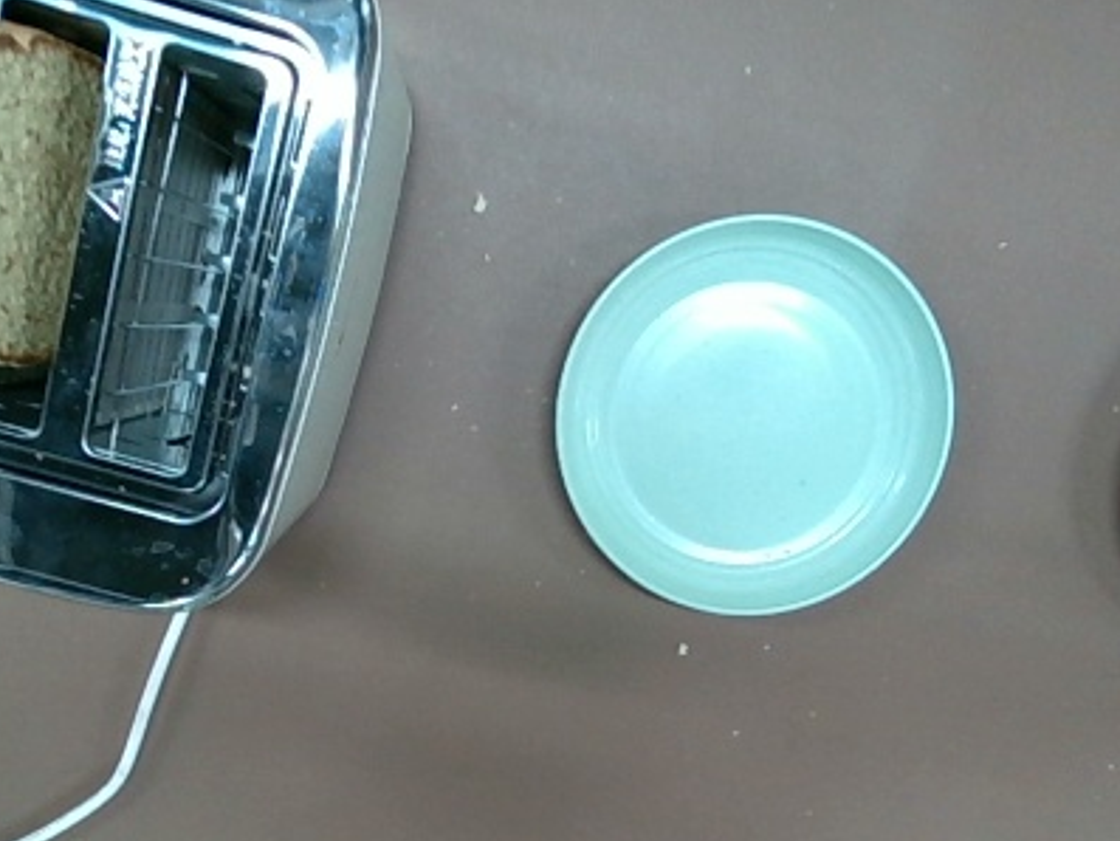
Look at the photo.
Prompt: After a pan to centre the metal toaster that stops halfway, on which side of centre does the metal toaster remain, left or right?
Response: Left

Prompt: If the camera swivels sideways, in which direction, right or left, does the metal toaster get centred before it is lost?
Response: Left

